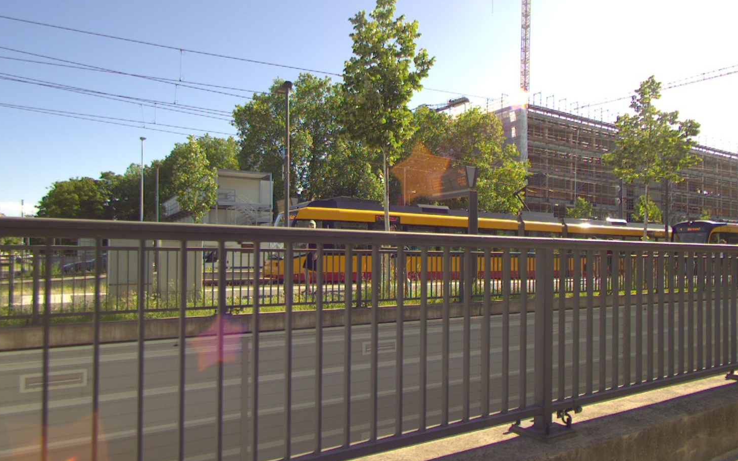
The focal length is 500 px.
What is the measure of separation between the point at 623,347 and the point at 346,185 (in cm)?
4698

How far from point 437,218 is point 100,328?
17.2 metres

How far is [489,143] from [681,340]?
53623mm

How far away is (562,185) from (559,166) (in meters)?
2.89

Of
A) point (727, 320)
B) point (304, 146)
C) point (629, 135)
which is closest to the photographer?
point (727, 320)

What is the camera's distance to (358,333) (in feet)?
28.1

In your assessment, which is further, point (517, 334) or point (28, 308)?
point (517, 334)

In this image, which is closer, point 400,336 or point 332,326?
point 332,326

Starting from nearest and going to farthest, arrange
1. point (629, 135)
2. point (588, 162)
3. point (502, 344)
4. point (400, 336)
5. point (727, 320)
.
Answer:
point (727, 320)
point (400, 336)
point (502, 344)
point (629, 135)
point (588, 162)

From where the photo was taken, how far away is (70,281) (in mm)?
16631

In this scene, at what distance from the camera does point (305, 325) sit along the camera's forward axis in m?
8.10

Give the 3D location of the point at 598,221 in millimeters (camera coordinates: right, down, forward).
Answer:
(13006, -480, 29038)

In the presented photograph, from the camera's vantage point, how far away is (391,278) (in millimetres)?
2177

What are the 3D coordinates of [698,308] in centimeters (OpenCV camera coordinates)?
(229, 52, 358)

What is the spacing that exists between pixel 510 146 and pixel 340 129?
58.6m

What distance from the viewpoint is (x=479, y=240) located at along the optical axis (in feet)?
8.07

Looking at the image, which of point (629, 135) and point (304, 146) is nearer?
point (629, 135)

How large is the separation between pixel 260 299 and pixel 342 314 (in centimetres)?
200

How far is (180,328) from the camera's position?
698cm

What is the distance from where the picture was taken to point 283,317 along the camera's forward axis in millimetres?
7885

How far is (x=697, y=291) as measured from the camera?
3761 mm

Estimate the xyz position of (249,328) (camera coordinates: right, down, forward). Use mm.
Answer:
(-1829, 1448, 7471)

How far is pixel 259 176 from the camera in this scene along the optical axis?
46306 millimetres
